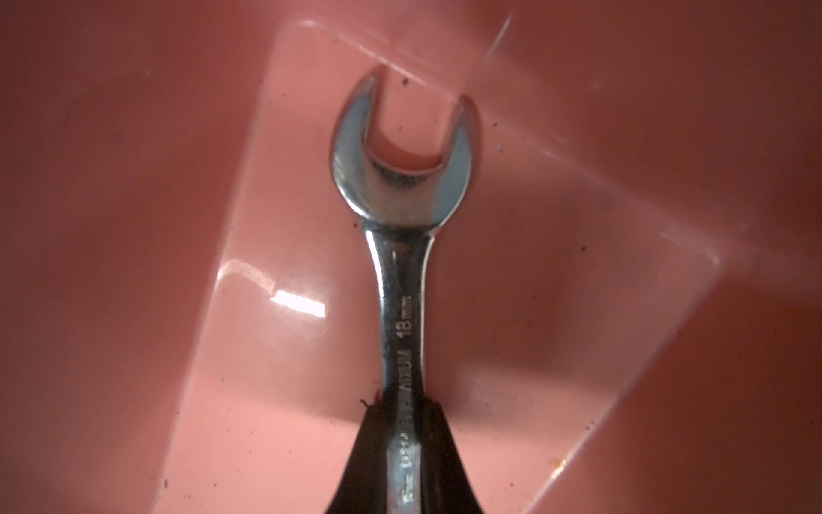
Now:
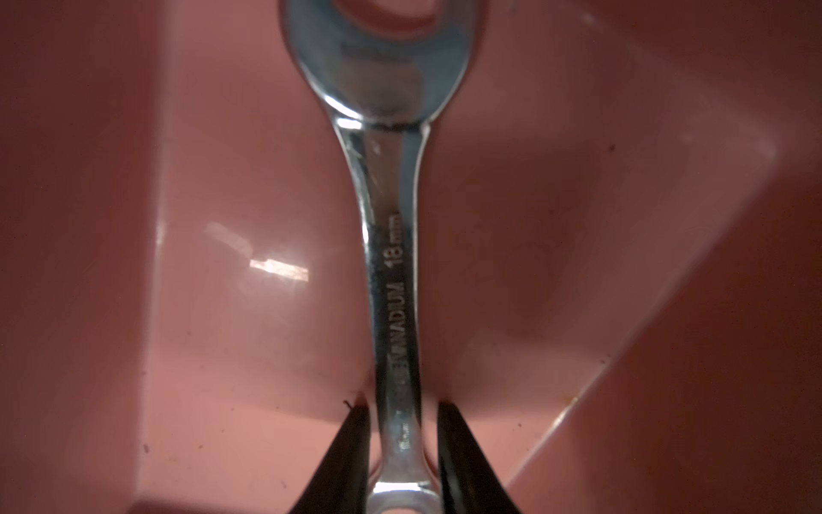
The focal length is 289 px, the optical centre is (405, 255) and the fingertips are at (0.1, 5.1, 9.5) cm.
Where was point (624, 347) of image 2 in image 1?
[606, 415]
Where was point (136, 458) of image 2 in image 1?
[155, 492]
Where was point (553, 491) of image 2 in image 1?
out of view
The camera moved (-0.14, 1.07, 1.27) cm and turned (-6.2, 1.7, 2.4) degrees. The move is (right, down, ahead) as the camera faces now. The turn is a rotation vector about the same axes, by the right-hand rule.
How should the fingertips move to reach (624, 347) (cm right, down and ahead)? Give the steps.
Match in image 1: (606, 415)
Lens distortion: small
Corrected for the turn = (606, 415) rotated by (6.2, -1.7, -2.4) degrees = (590, 366)
Shift in x = 590 - 624 = -34 px
Pixels from centre = 590 - 405 = 185 px
Depth = (focal length * move right - pixels from centre * move ahead) / shift = (289 * (-0.14) - 185 * 1.27) / (-34) = (-40.46 - 234.95) / (-34) = -275.41 / (-34) = 8.1 cm
Right of the camera: about 6.2 cm
Down from the camera: about 2.4 cm
Offset = (right, down, depth) - fingertips = (6.2, 2.4, 8.1) - (0.1, 5.1, 9.5) = (6.1, -2.7, -1.4) cm
Between the fingers? no
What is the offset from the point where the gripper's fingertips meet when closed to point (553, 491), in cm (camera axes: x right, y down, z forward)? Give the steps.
Match in image 1: out of view, so can't triangulate
Depth by eye: about 9.5 cm
Right of the camera: about 4.9 cm
Down from the camera: about 7.3 cm
Offset = (right, down, depth) - fingertips = (4.9, 7.3, 9.5) - (0.1, 5.1, 9.5) = (4.8, 2.2, 0.0) cm
Between the fingers? no
